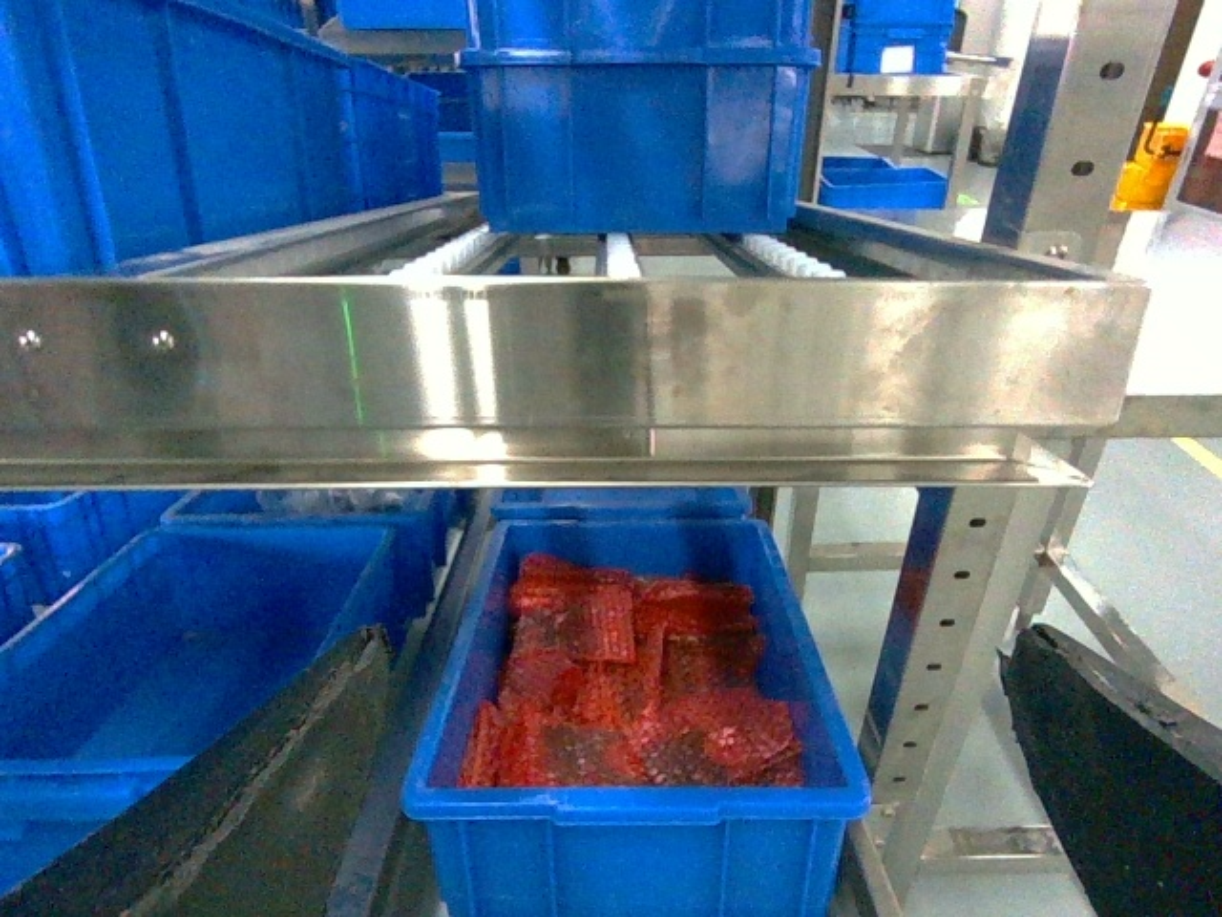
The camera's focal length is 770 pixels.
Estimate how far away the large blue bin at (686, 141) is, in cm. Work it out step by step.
True size: about 32.3 cm
Opposite edges: (480, 141), (800, 141)
Size in pixels = 800 - 480 = 320 px
Depth = focal length * true size / size in pixels = 770 * 32.3 / 320 = 77.7 cm
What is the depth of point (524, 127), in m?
0.763
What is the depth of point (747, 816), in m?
0.564
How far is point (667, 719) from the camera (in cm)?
74.7
